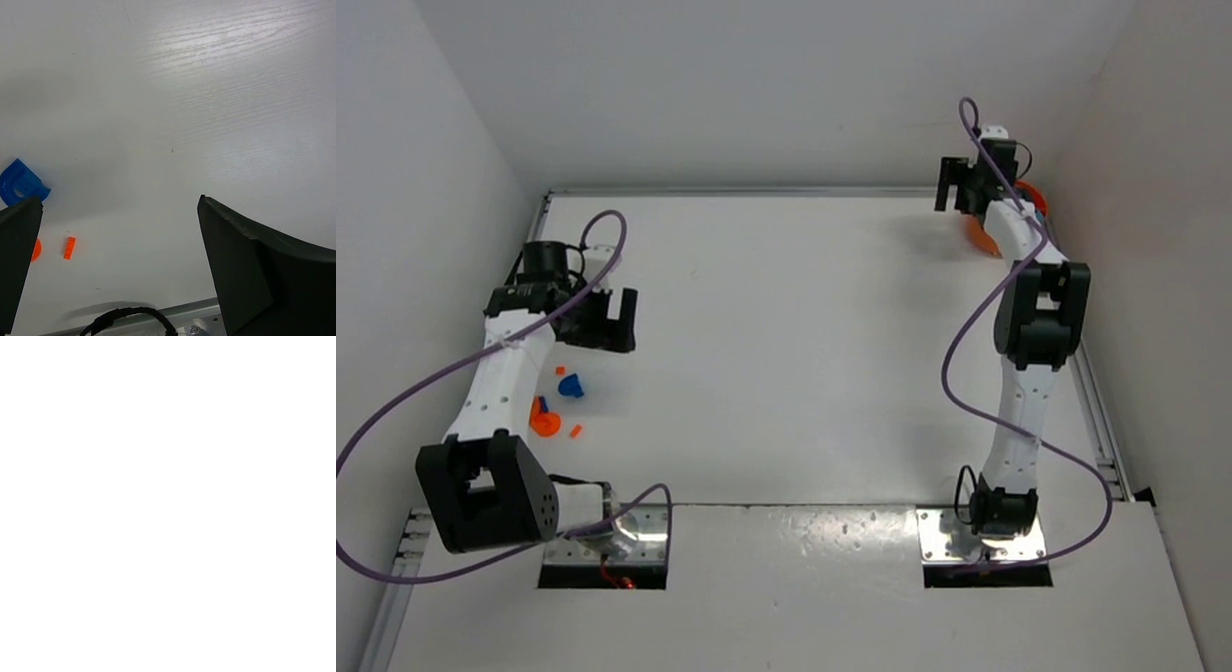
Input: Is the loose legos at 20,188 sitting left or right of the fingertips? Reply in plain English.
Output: Easy: left.
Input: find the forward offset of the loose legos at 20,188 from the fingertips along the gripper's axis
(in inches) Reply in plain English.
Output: About 3.2 inches.
